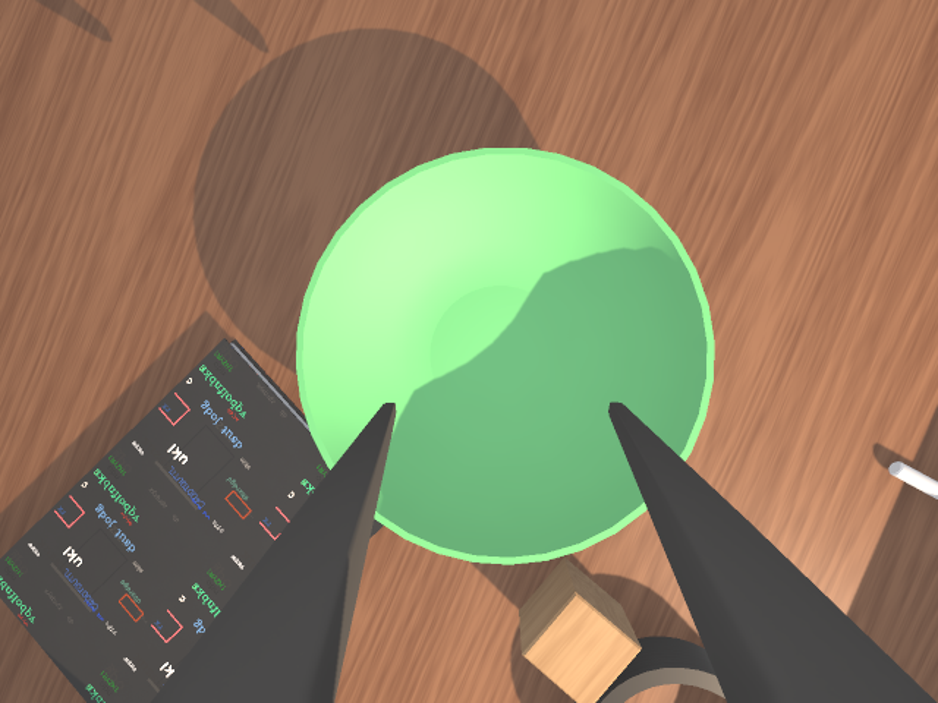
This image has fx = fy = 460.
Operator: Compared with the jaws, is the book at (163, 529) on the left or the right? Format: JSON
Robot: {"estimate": "left"}
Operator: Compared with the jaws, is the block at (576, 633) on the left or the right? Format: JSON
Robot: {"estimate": "right"}
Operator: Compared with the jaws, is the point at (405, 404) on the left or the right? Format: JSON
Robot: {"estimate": "left"}
